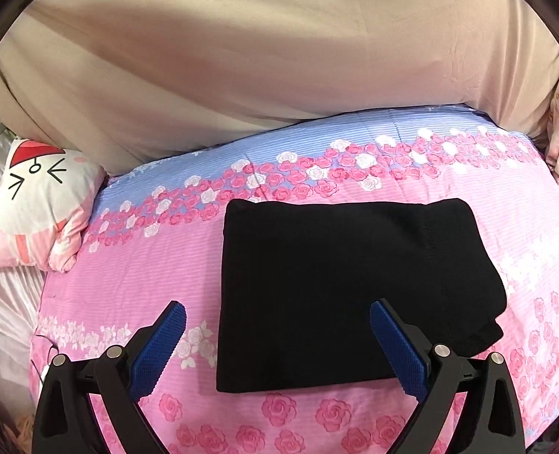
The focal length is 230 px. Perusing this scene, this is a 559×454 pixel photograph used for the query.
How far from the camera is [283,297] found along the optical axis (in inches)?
7.82

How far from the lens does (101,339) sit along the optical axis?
25.2 cm

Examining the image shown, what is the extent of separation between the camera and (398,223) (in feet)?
0.688

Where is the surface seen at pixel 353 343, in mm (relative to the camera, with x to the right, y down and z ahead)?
(61, 94, 163)

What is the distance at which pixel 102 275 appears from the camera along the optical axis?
0.334 meters

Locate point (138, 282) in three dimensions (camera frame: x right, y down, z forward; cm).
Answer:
(-22.3, 8.5, 30.6)

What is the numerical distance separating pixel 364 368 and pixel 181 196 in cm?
40.0

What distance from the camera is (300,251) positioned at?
219 mm

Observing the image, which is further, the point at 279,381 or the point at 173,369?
the point at 173,369

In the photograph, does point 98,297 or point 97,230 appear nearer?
point 98,297

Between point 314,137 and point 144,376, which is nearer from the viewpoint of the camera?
point 144,376

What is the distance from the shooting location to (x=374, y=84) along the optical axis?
31.4 cm

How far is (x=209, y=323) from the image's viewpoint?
0.247 metres

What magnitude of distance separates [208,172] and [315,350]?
0.375m

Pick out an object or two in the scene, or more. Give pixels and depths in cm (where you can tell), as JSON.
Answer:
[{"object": "cat-face pillow", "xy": [40, 209]}, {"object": "black pants", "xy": [351, 286], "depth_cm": 18.8}, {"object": "beige curtain", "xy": [277, 72], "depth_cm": 29.3}, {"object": "pink floral bedsheet", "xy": [136, 271], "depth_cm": 32.0}, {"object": "sheet", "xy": [314, 146], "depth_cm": 40.1}]

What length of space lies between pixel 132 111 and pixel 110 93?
6.5 centimetres

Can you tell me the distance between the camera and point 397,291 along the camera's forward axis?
175 millimetres

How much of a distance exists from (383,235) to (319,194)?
14.3 centimetres
